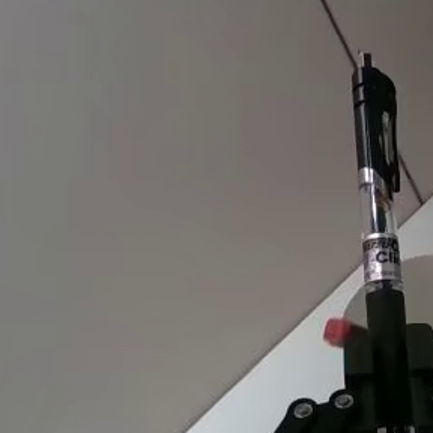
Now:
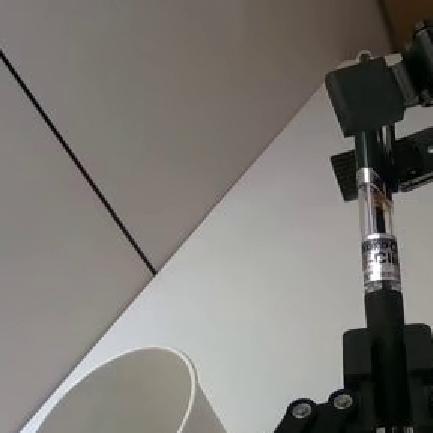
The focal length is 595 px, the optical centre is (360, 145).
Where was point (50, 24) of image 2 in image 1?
out of view
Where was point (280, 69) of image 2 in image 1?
out of view
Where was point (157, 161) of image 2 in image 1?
out of view
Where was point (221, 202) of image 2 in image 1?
out of view
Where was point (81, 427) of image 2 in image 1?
hidden
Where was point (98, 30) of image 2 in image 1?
out of view
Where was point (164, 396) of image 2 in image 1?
out of view
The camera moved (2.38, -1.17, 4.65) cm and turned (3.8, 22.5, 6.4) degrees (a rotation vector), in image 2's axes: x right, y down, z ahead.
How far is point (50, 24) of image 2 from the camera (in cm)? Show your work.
Same point in image 1: out of view, so can't triangulate
Estimated depth ~ 49.2 cm
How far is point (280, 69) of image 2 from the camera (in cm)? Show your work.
Same point in image 1: out of view, so can't triangulate
Estimated depth ~ 75.2 cm
